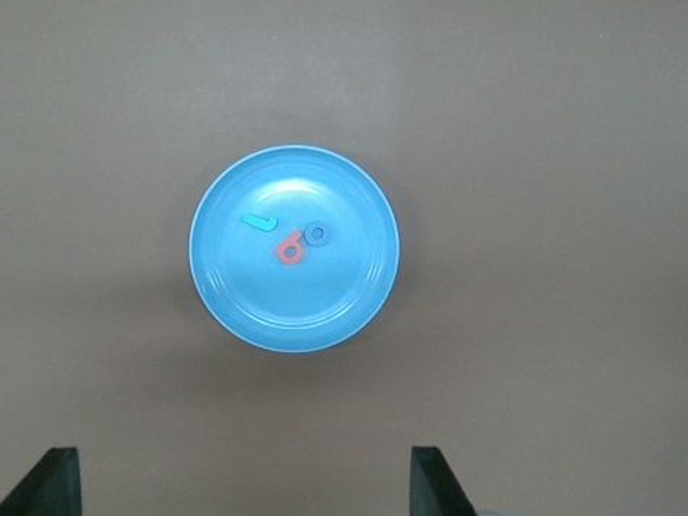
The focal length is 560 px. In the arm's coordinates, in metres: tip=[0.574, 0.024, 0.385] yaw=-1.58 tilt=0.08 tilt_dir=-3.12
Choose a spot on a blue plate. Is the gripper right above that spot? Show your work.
Blue plate: at (296, 241)
Going straight down, the gripper lands at: (270, 244)
Offset right in the picture ≈ 0.025 m
Offset up in the picture ≈ 0.003 m
Picture right, in the arm's axes = (cos(yaw), sin(yaw)) = (cos(-1.58), sin(-1.58)) = (-0.009, -1.000)
Picture up, in the arm's axes = (-sin(yaw), cos(yaw)) = (1.000, -0.009)
Move = offset right * picture right + offset up * picture up = 0.025 * (-0.009, -1.000) + 0.003 * (1.000, -0.009) = (0.003, -0.025) m
Goal = tip + move = (0.574, 0.024) + (0.003, -0.025) = (0.577, -0.001) m
Length of the move = sqrt(0.003^2 + (-0.025)^2) = 0.025 m
Lined up (within 0.02 m)? 0.025 >= 0.02, so no
